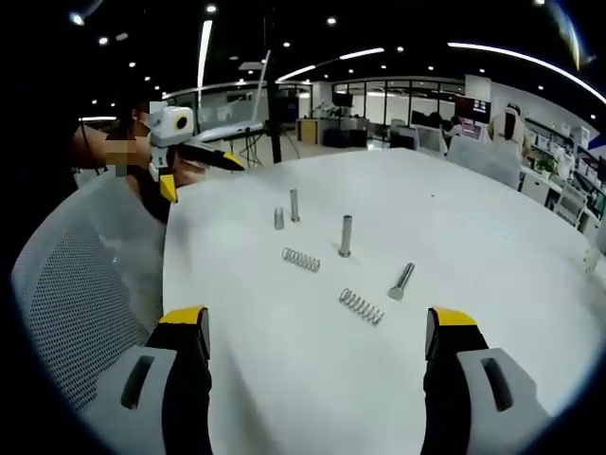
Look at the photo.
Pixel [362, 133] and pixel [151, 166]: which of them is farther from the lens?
Pixel [362, 133] is the more distant one.
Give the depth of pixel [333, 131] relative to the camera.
About 4.70 meters.
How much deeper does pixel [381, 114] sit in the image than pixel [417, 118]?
Approximately 1.25 meters.
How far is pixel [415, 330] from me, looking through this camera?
I'd estimate 0.16 meters.
